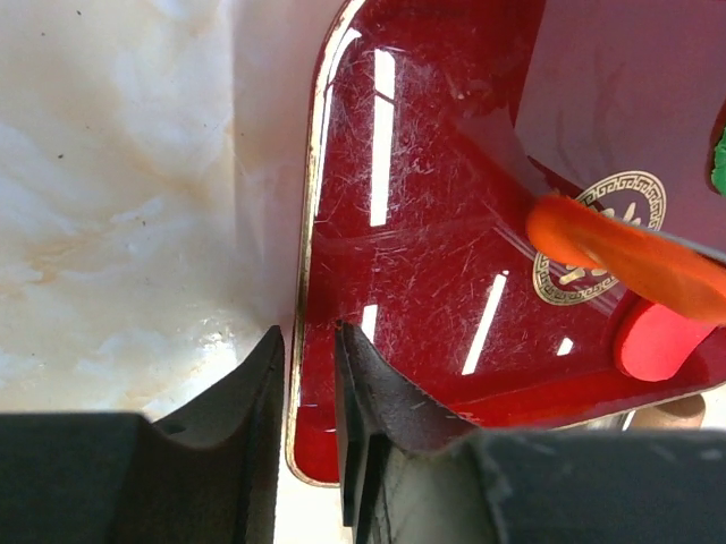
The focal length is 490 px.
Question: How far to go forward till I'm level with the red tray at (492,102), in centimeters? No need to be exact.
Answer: 4cm

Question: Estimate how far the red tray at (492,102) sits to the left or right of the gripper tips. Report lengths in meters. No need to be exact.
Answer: right: 0.05m

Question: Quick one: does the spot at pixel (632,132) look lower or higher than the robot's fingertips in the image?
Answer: higher

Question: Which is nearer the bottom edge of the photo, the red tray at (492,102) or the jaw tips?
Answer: the jaw tips

